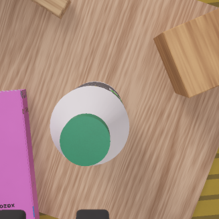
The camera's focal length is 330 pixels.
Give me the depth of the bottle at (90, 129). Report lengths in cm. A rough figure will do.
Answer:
20
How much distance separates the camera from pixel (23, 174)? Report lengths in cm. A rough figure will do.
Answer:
35
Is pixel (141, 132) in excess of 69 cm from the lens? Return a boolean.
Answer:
false
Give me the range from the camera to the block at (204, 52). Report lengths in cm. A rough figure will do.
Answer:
29
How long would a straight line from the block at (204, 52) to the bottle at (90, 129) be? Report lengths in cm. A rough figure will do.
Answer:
15
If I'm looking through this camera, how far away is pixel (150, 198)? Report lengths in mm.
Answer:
374
